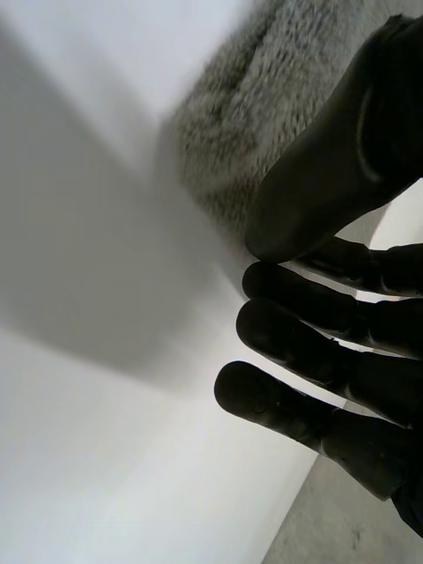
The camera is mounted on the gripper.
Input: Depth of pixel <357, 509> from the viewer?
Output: 57.1cm.
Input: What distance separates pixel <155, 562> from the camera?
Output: 28.6cm.
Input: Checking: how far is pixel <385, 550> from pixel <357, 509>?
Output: 5.9cm.
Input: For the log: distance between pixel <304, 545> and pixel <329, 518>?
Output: 6.1cm.
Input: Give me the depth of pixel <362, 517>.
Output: 56.4cm.
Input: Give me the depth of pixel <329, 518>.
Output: 58.0cm.
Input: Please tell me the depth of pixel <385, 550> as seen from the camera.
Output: 53.3cm.
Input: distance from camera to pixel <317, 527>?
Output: 58.1cm.
